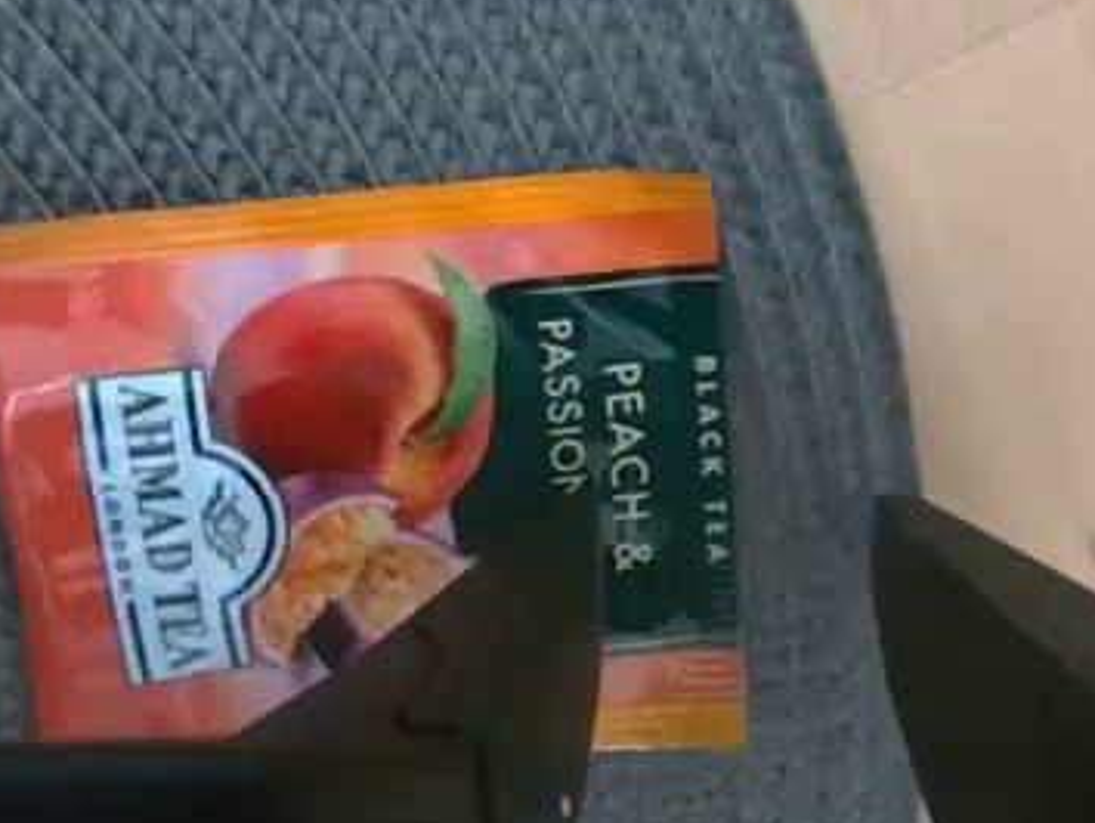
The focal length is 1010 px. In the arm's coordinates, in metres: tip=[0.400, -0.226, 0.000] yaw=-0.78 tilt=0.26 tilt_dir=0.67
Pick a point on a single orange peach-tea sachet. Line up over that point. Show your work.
Single orange peach-tea sachet: at (341, 471)
Spot straight below the gripper: (750, 534)
Error right in the image ≈ -0.042 m
Error up in the image ≈ 0.009 m
Image right, in the arm's axes = (cos(yaw), sin(yaw)) = (cos(-0.78), sin(-0.78)) = (0.711, -0.703)
Image up, in the arm's axes = (-sin(yaw), cos(yaw)) = (0.703, 0.711)
Move = error right × image right + error up × image up = -0.042 × (0.711, -0.703) + 0.009 × (0.703, 0.711) = (-0.024, 0.036) m
Target = tip + move = (0.400, -0.226) + (-0.024, 0.036) = (0.376, -0.190) m
Length of the move = √((-0.024)² + 0.036²) = 0.043 m
Lined up before the move (within 0.02 m)? 0.043 ≥ 0.02, so no
